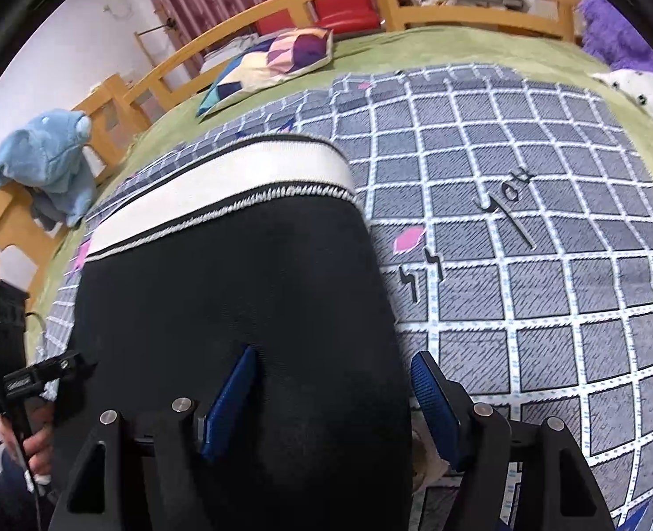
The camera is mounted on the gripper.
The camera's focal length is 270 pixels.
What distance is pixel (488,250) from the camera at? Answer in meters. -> 0.143 m, roughly.
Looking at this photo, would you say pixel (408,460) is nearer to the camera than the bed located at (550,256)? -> yes
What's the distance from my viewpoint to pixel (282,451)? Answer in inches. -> Around 3.1 in.
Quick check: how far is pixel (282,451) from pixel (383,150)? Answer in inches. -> About 9.4 in.
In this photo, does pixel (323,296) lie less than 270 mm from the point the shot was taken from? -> yes
